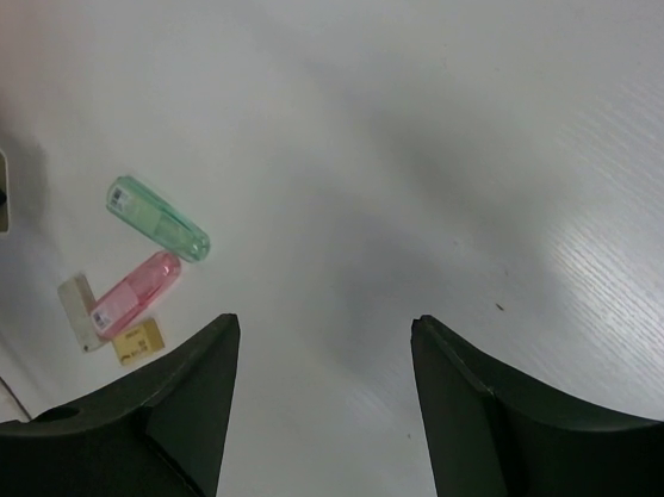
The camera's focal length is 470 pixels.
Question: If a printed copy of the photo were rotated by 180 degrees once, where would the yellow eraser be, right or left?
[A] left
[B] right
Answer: [B]

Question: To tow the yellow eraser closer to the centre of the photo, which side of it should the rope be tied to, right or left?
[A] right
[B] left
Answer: [A]

